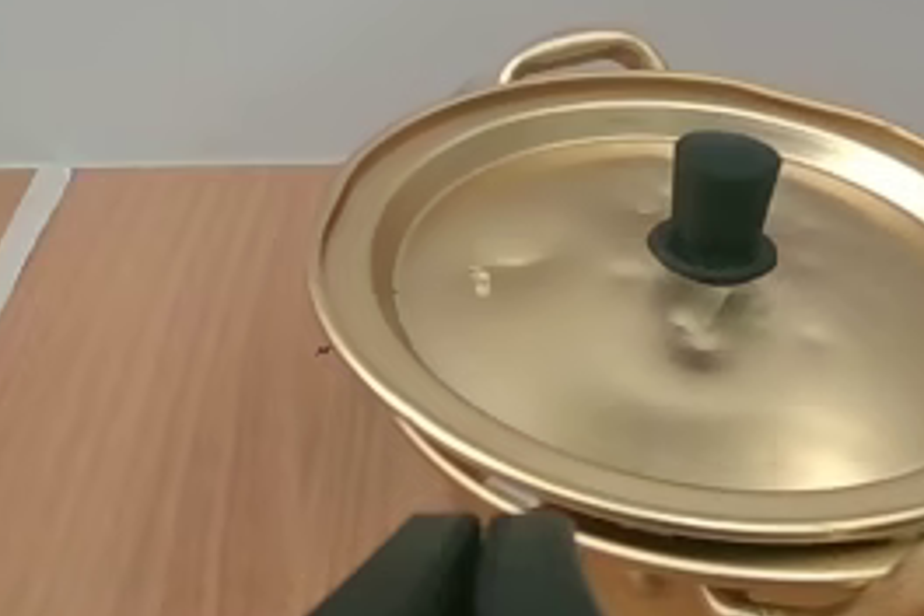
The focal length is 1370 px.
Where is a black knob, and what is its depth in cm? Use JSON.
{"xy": [715, 239], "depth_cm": 28.2}
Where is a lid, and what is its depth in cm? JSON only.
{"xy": [775, 327], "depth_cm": 27.3}
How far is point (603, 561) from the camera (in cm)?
23.0
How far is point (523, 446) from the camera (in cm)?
24.4
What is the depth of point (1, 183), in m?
0.47
